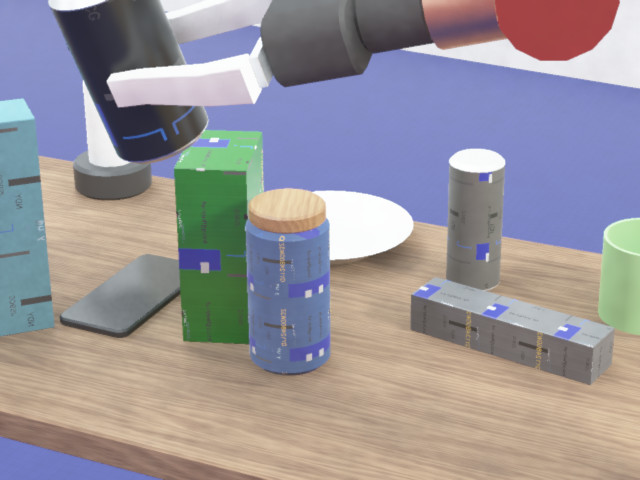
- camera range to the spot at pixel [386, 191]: 13.4ft
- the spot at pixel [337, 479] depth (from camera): 3.9ft
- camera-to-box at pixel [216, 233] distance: 4.4ft
